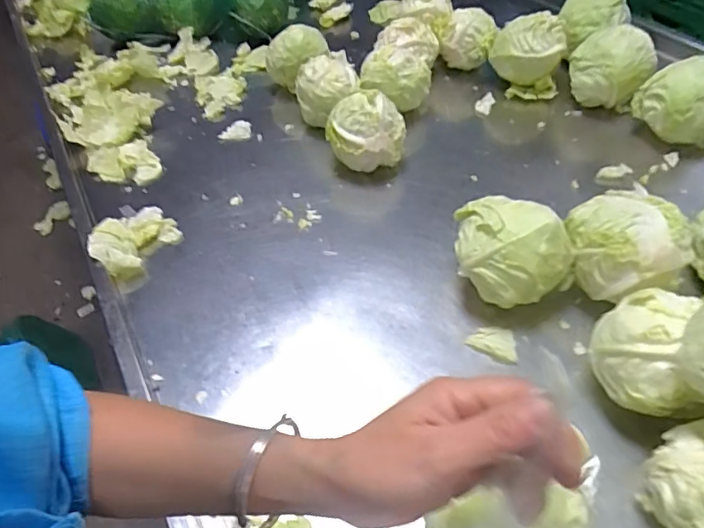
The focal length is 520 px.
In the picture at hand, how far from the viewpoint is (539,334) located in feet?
2.13

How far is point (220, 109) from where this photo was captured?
3.209ft

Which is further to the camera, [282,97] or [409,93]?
[282,97]

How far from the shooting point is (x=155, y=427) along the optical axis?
29.0cm

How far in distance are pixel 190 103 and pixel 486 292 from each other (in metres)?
0.68

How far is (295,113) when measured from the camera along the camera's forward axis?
37.73 inches

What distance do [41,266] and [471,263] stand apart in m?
1.92

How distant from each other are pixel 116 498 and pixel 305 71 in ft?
2.42

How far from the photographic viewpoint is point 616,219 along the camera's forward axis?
1.961 feet

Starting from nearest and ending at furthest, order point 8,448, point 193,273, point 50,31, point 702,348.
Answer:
point 8,448, point 702,348, point 193,273, point 50,31

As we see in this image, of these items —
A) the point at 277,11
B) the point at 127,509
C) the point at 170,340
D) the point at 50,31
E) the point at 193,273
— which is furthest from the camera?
the point at 50,31

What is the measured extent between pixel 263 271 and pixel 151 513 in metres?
0.43

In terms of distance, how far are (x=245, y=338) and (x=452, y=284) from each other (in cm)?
27.6

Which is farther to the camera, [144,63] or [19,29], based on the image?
[19,29]

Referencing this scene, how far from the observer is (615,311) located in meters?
0.54

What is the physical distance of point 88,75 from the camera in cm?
105.9

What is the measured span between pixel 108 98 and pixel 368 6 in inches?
25.59

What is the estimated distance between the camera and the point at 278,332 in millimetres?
639

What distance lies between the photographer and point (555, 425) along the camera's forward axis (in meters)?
0.23

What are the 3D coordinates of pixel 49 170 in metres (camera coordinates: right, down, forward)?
(-1.313, -0.407, 2.141)

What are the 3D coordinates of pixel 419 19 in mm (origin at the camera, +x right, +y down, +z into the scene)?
(127, -467, 998)

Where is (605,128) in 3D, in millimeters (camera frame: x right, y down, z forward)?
(425, -228, 903)
